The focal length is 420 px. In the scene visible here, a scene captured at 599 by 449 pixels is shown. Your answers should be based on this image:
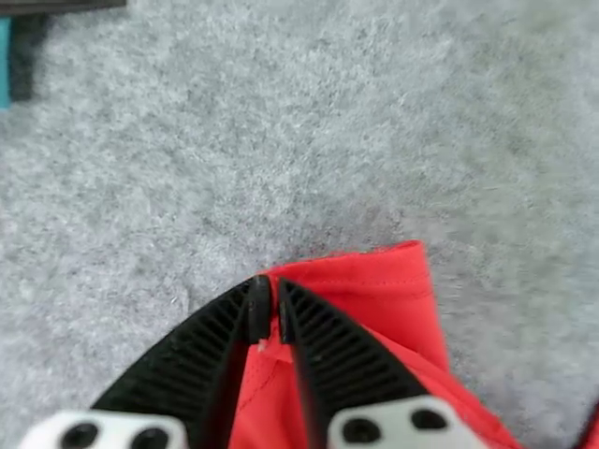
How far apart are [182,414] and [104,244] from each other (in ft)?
0.26

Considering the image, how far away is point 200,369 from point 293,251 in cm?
6.6

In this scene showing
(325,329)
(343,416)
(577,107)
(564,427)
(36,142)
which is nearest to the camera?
(343,416)

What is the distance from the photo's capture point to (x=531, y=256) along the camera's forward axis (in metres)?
0.17

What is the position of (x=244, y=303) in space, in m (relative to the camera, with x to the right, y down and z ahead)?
(-0.012, 0.023, 0.116)

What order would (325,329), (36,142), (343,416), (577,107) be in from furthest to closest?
(577,107) > (36,142) > (325,329) > (343,416)

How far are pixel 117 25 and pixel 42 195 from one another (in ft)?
0.19

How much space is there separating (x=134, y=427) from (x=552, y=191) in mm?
159

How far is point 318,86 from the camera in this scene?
137 millimetres

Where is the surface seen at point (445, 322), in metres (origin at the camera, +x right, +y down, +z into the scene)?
(0.061, 0.040, 0.167)

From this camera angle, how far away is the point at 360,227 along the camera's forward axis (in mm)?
152

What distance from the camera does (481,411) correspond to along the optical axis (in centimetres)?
17.9

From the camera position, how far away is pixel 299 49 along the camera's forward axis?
0.436 feet

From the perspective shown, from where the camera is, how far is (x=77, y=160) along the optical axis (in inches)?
5.23

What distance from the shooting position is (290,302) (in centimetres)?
11.9

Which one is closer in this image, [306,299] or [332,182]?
[306,299]

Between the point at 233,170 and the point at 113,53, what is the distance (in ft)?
0.16

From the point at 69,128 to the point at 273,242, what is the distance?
0.07 metres

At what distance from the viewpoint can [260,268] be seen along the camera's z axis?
15.0 cm

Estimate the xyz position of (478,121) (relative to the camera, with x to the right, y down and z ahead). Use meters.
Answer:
(0.066, -0.034, 0.148)

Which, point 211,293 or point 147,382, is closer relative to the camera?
point 147,382

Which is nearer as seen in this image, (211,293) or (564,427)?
(211,293)

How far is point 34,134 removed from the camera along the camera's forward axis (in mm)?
130
